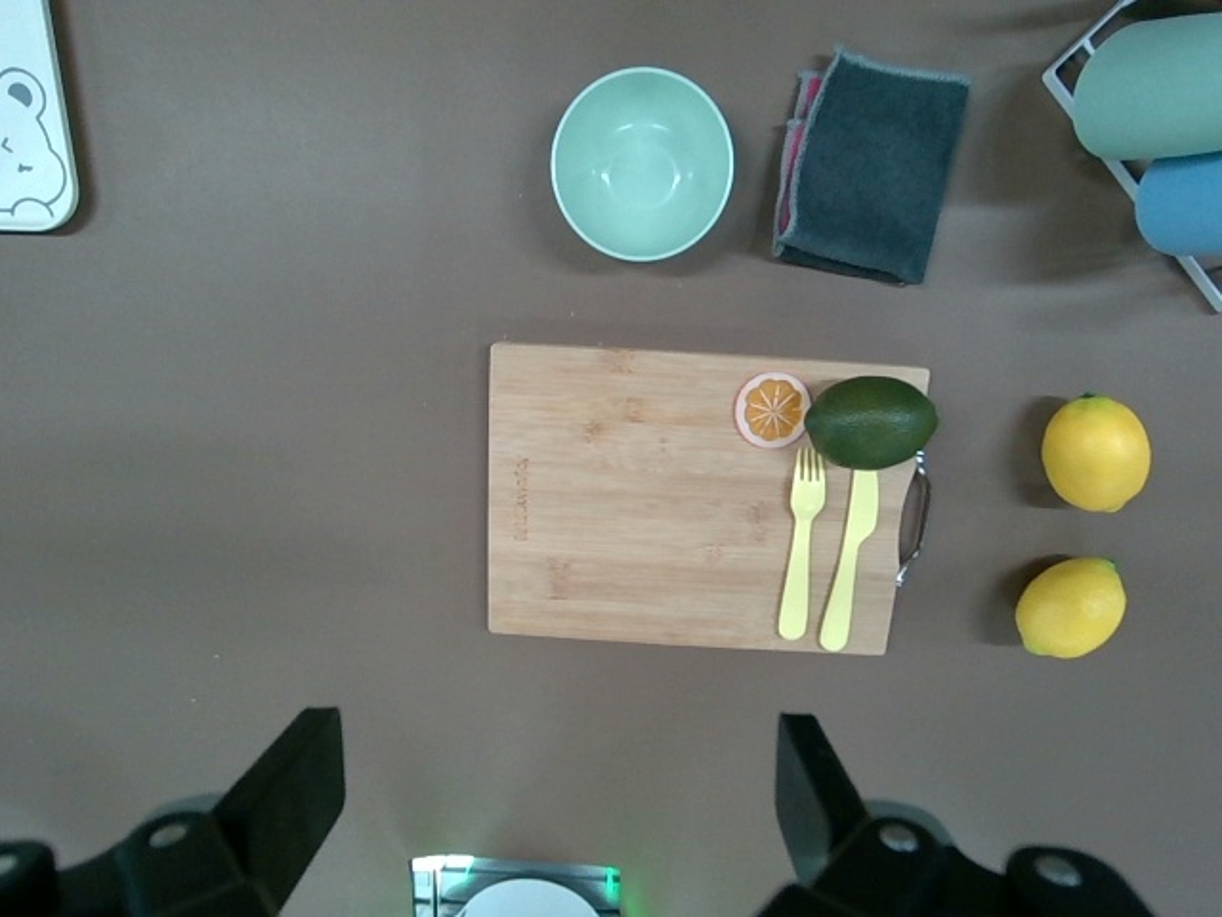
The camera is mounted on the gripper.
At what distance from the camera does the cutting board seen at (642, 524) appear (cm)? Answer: 58.2 cm
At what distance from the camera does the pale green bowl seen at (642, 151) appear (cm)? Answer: 51.3 cm
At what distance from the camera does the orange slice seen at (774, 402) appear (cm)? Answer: 55.1 cm
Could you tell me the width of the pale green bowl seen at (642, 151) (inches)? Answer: 4.7 in
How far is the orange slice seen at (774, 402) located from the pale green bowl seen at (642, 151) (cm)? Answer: 20.2 cm
